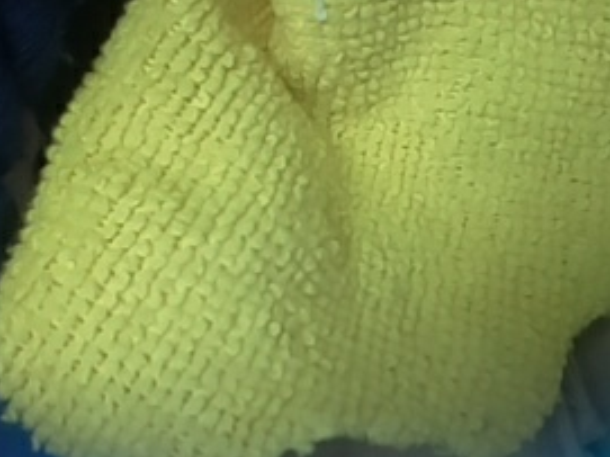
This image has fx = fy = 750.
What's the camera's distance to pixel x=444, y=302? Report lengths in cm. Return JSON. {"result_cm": 10.4}
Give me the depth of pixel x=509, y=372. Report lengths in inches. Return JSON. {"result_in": 4.2}
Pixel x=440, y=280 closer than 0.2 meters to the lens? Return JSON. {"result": true}
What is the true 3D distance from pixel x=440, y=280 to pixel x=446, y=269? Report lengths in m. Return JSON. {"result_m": 0.002}
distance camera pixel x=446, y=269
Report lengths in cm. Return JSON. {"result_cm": 10.3}
